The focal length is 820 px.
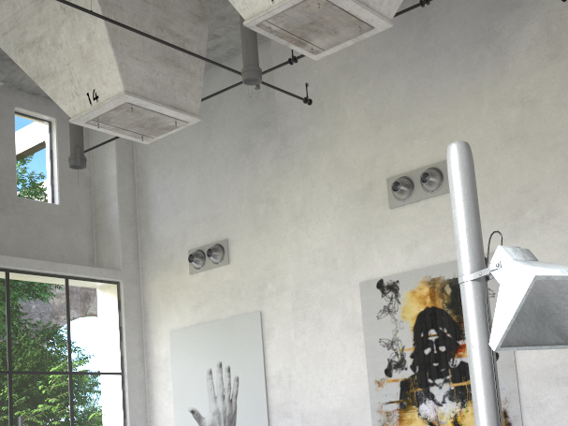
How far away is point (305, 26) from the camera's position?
902cm

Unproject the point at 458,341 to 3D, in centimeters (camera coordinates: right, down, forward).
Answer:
(235, 171, 1080)

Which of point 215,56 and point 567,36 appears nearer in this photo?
point 567,36

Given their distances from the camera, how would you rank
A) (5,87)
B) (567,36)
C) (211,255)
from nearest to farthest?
(567,36)
(211,255)
(5,87)

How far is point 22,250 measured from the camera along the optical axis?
15448mm

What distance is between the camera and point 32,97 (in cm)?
1648

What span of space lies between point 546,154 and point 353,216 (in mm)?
3142

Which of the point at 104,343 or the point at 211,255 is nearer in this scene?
the point at 211,255

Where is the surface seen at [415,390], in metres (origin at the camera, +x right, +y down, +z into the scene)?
(1.82, 2.46, 11.12)

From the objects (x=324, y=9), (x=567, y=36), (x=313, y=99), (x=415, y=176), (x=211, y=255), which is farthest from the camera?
(x=211, y=255)

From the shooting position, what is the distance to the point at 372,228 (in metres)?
12.1

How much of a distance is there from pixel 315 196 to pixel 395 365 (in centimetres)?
305

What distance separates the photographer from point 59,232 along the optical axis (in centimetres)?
1612

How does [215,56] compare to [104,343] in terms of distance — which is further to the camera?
[104,343]

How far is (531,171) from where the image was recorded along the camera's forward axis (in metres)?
10.5

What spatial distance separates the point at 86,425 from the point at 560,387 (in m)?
28.0

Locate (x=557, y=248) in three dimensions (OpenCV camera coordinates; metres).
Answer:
(3.43, 0.43, 10.11)

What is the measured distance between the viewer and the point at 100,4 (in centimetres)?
1017

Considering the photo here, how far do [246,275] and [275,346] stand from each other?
1432 mm

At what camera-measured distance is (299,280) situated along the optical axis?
1291 cm

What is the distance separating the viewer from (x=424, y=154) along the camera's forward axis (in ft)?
38.4

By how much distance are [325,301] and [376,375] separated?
1.50m

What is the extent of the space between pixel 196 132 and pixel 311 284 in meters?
4.47
